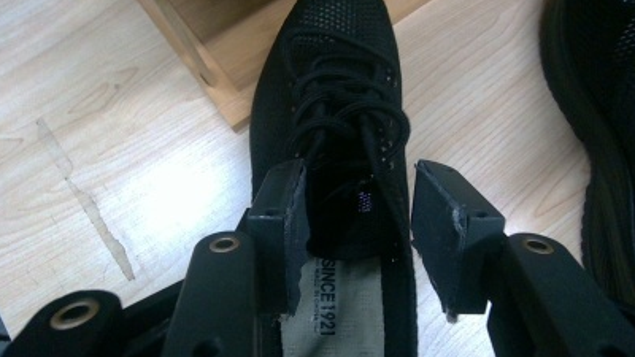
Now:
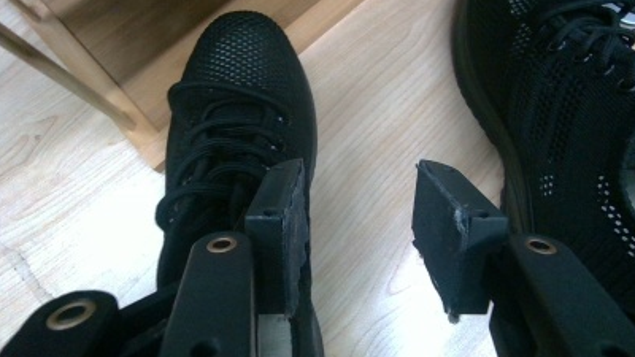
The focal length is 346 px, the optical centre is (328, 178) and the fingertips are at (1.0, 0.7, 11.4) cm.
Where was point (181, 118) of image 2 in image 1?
[290, 66]
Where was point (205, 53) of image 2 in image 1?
[314, 1]
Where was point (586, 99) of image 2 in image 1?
out of view
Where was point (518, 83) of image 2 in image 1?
[628, 71]
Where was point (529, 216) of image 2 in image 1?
[628, 210]
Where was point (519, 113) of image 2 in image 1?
[629, 101]
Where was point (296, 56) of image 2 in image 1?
[391, 25]
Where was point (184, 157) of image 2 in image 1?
[301, 102]
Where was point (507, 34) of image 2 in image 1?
[617, 21]
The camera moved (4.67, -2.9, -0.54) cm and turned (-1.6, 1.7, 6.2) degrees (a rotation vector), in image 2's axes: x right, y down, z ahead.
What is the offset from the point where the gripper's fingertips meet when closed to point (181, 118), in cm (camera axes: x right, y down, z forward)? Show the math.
Same point in image 1: (290, 66)
Lens distortion: small
With the camera's turn undone = (290, 66) rotated by (1.6, -1.7, -6.2) degrees = (267, 60)
Shift in x = 267 − 181 = 86 px
Pixels from centre = 267 − 328 = -61 px
Depth = (focal length × move right − pixels from centre × move ahead) ÷ shift = (346 × 4.67 − (-61) × (-0.54)) ÷ 86 = (1615.82 − 32.94) ÷ 86 = 1582.88 ÷ 86 = 18.4 cm
Right of the camera = (x − centre x) × depth ÷ focal length = (181 − 328) × 18.4 ÷ 346 = -7.8 cm
Down from the camera = (y − centre y) × depth ÷ focal length = (118 − 178) × 18.4 ÷ 346 = -3.2 cm
From the fingertips = (right, down, depth) − fingertips = (-7.8, -3.2, 18.4) − (1.0, 0.7, 11.4) = (-8.8, -3.9, 7.0) cm
Is that point where the fingertips would close? no
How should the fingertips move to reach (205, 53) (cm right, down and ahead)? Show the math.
Same point in image 1: (314, 1)
Lens distortion: small
With the camera's turn undone = (314, 1) rotated by (1.6, -1.7, -6.2) degrees = (284, -9)
Shift in x = 284 − 205 = 79 px
Pixels from centre = 284 − 328 = -44 px
Depth = (focal length × move right − pixels from centre × move ahead) ÷ shift = (346 × 4.67 − (-44) × (-0.54)) ÷ 79 = (1615.82 − 23.76) ÷ 79 = 1592.06 ÷ 79 = 20.2 cm
Right of the camera = (x − centre x) × depth ÷ focal length = (205 − 328) × 20.2 ÷ 346 = -7.2 cm
Down from the camera = (y − centre y) × depth ÷ focal length = (53 − 178) × 20.2 ÷ 346 = -7.3 cm
From the fingertips = (right, down, depth) − fingertips = (-7.2, -7.3, 20.2) − (1.0, 0.7, 11.4) = (-8.2, -8.0, 8.8) cm
Is that point where the fingertips would close? no
